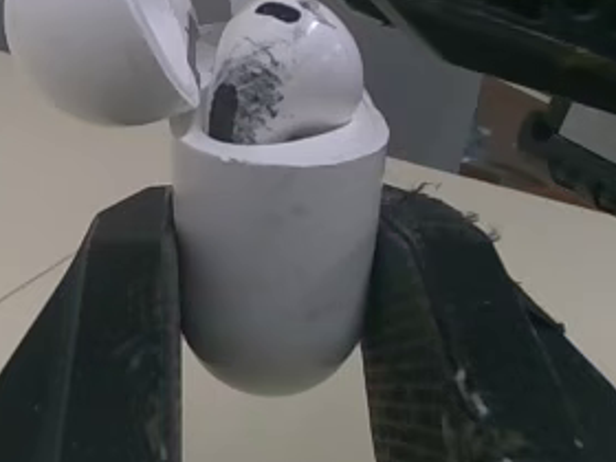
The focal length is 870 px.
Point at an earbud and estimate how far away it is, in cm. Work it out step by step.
Pixel: (287, 75)
Edges: (212, 69), (361, 69)
Size in the image = 361 - 212 = 149 px
Actual size ≈ 1.4 cm
Distance = focal length × actual size / size in the image = 870 × 1.4 / 149 = 8.2 cm
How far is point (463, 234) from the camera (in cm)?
8.0
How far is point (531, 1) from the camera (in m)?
0.092
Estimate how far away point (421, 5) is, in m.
0.093
